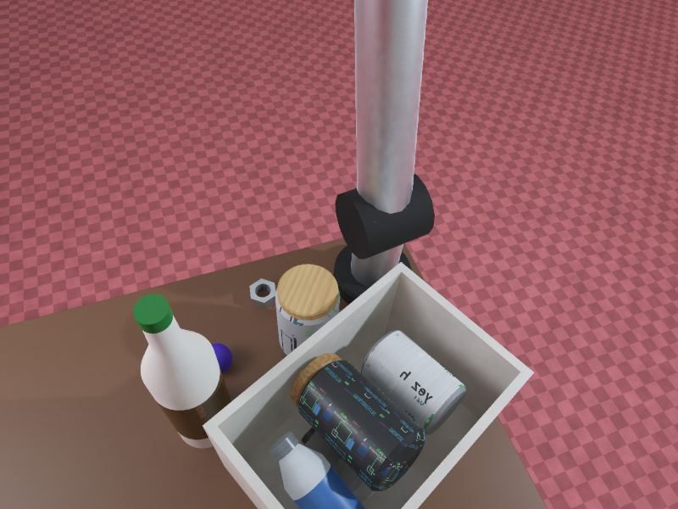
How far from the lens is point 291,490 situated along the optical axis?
0.515m

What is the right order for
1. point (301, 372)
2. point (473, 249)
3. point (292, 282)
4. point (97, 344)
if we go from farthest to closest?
1. point (473, 249)
2. point (97, 344)
3. point (292, 282)
4. point (301, 372)

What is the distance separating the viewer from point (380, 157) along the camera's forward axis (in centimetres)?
58.6

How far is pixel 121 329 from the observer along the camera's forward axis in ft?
2.468

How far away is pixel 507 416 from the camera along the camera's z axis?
1443 millimetres

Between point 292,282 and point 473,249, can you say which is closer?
point 292,282

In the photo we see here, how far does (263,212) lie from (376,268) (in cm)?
115.4

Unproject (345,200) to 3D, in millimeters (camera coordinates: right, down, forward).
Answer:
(8, -70, 661)

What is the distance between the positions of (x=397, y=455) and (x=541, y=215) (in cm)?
159.2

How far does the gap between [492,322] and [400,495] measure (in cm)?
106.5

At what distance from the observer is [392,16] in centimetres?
47.6

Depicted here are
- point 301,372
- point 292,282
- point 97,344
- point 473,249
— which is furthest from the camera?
point 473,249

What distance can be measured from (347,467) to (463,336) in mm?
210

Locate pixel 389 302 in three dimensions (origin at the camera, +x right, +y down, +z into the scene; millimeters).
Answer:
(68, 64, 682)

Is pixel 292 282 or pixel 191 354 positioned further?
pixel 292 282

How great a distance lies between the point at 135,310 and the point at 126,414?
31.5cm

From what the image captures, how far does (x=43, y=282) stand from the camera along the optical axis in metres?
1.614

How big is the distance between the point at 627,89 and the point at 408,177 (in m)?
2.265

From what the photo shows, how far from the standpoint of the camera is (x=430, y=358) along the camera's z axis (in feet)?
1.988

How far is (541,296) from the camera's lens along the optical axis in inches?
66.30

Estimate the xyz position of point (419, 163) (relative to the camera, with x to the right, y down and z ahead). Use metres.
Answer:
(0.318, -0.362, 2.017)

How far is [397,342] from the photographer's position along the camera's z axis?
0.610m
